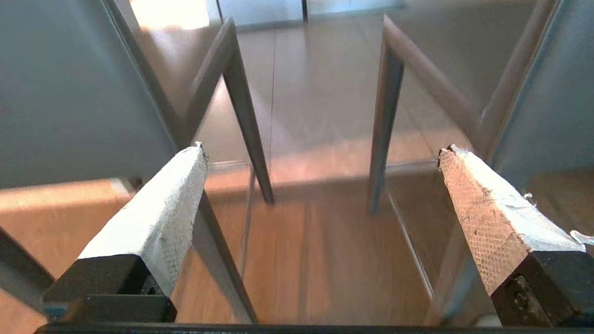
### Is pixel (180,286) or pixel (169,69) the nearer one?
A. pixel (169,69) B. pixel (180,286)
A

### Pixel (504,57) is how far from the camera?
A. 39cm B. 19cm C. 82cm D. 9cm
A

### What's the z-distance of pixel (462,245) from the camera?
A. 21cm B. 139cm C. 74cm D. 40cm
D

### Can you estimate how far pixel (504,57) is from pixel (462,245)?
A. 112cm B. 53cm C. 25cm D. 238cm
C

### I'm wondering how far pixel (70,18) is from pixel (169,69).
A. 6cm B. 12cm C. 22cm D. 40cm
C

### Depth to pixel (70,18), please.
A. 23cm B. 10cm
A

